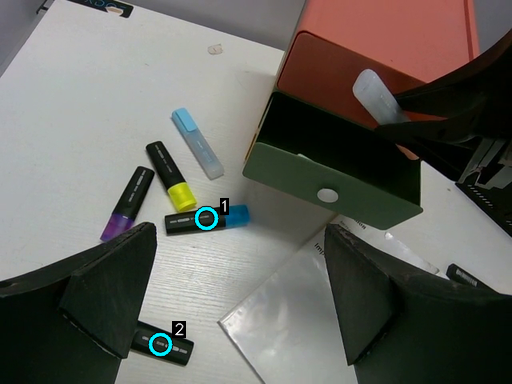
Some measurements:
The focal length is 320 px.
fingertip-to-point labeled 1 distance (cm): 24.5
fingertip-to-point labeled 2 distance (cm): 23.5
